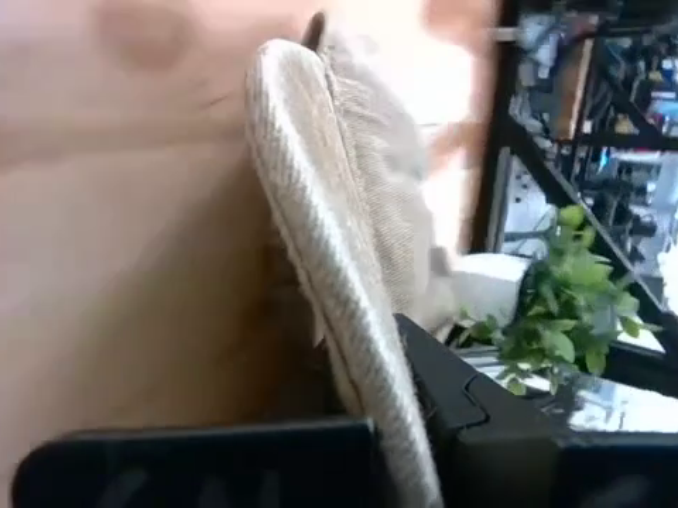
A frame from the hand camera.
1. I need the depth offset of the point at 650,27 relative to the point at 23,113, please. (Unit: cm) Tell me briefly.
29.8 centimetres more distance.
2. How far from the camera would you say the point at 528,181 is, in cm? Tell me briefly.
48.6 centimetres or so.
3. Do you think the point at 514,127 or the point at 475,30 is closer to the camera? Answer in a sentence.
The point at 475,30 is closer to the camera.
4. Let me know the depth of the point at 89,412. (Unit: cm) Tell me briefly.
About 15.0 centimetres.
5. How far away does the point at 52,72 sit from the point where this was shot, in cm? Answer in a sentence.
It's 12.0 centimetres away.
